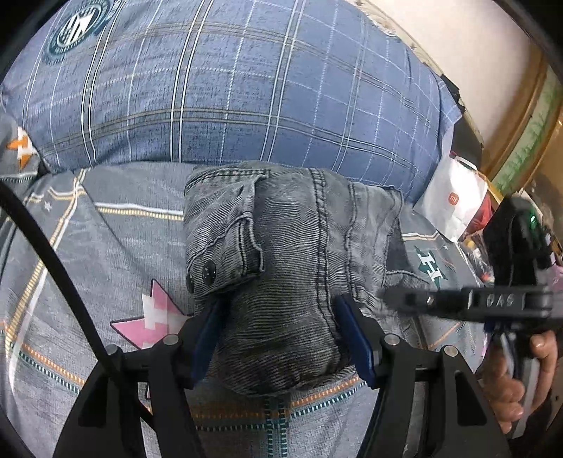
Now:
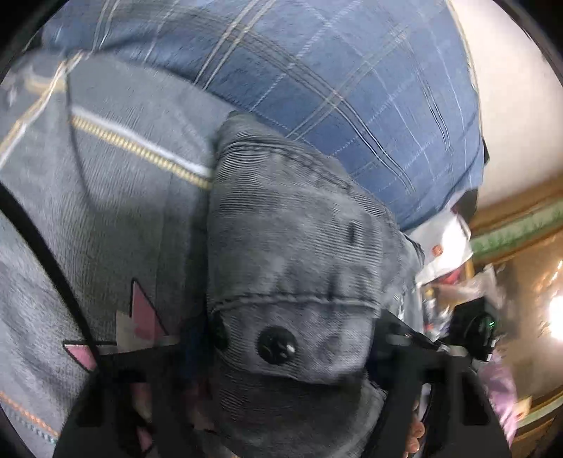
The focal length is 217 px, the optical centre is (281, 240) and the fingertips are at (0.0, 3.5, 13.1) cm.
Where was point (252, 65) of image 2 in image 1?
[201, 130]
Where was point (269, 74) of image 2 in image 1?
[215, 130]
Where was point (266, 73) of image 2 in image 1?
[213, 130]
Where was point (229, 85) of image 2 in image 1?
[195, 150]
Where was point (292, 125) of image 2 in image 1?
[256, 156]
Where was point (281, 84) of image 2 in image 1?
[228, 132]
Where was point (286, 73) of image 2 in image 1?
[226, 122]
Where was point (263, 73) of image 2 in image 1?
[211, 131]
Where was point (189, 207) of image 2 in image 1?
[182, 235]
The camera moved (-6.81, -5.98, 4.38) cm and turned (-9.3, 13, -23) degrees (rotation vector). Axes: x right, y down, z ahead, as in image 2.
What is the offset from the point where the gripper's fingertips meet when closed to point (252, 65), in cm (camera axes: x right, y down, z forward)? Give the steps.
Same point in image 1: (201, 130)
Lens distortion: large, but it has little effect on this depth
With the camera's turn undone = (201, 130) rotated by (9.3, -13, 23) degrees = (198, 28)
Parallax in x = 198 - 252 = -54 px
Pixels from centre = 198 - 281 = -83 px
Depth = (focal length × move right - pixels from centre × move ahead) / parallax = (217 × (-6.81) - (-83) × 4.38) / (-54) = (-1477.77 - (-363.54)) / (-54) = -1114.23 / (-54) = 20.6 cm
Right of the camera ≈ -3.6 cm
Down from the camera ≈ -22.0 cm
From the fingertips = (right, down, depth) - fingertips = (-3.6, -22.0, 20.6) - (0.0, 3.5, 13.1) = (-3.6, -25.5, 7.5) cm
Would closing now pinch that exact spot? no
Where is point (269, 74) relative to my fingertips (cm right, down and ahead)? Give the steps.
Same point in image 1: (215, 130)
Lens distortion: large, but it has little effect on this depth
With the camera's turn undone = (215, 130) rotated by (9.3, -13, 23) degrees = (215, 38)
Parallax in x = 215 - 269 = -54 px
Pixels from centre = 215 - 281 = -66 px
Depth = (focal length × move right - pixels from centre × move ahead) / parallax = (217 × (-6.81) - (-66) × 4.38) / (-54) = (-1477.77 - (-289.08)) / (-54) = -1188.69 / (-54) = 22.0 cm
Right of the camera ≈ -1.5 cm
Down from the camera ≈ -21.4 cm
From the fingertips = (right, down, depth) - fingertips = (-1.5, -21.4, 22.0) - (0.0, 3.5, 13.1) = (-1.5, -24.9, 8.9) cm
Would closing now pinch that exact spot? no
